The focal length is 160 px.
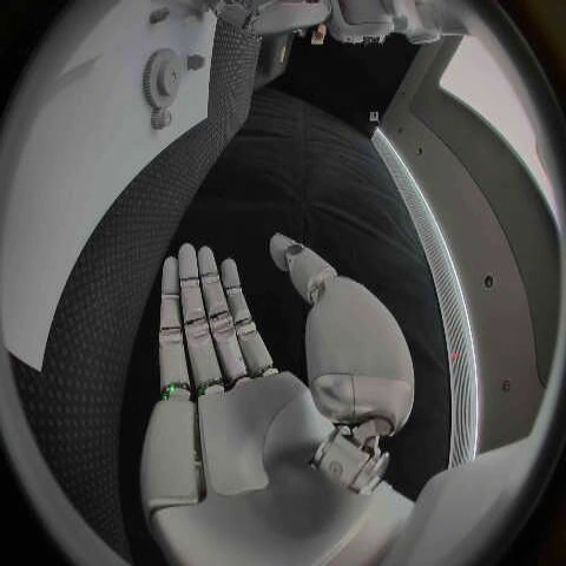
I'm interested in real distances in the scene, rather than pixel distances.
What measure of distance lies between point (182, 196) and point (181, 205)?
0.016 meters

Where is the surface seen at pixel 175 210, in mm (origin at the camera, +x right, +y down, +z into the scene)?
(-196, -110, 254)

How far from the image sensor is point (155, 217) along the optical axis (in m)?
0.194

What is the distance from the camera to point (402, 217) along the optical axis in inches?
55.24

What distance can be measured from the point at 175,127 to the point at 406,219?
2.068 meters

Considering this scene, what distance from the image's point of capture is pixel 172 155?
0.625 feet

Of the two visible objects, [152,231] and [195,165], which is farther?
[195,165]

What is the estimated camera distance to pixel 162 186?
0.627 ft

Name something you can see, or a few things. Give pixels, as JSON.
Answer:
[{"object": "board", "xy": [84, 155]}]

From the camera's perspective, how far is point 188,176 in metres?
0.265

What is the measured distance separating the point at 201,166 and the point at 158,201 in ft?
0.546

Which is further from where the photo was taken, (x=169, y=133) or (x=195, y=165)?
(x=195, y=165)

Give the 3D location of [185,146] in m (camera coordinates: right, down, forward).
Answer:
(-0.167, -0.196, 0.218)

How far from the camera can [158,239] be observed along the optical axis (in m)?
0.219

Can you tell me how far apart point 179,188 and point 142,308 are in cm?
18.6

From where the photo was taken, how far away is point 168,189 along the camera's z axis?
20.9 cm

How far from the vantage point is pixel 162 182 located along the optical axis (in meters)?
0.187
